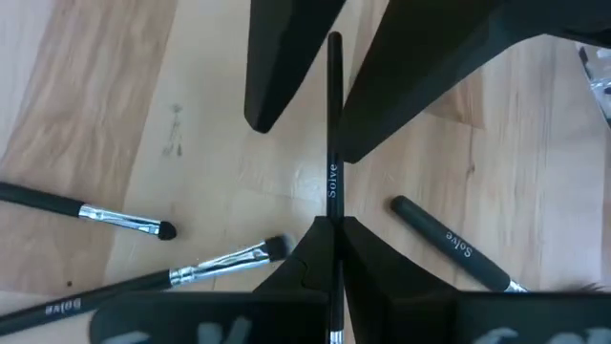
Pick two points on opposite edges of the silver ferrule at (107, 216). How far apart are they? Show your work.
Real size: about 3.1 cm
Endpoints: (79, 210), (158, 228)
Size in pixels = sqrt((158 - 79)^2 + (228 - 210)^2) = 81 px
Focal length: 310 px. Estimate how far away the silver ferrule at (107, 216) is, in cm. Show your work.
Depth = focal length * real size / size in pixels = 310 * 3.1 / 81 = 11.9 cm
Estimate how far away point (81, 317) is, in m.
0.120
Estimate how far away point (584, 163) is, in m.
0.190
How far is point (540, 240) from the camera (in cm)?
17.6
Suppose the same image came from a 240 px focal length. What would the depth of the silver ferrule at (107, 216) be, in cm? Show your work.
Depth = focal length * real size / size in pixels = 240 * 3.1 / 81 = 9.2 cm
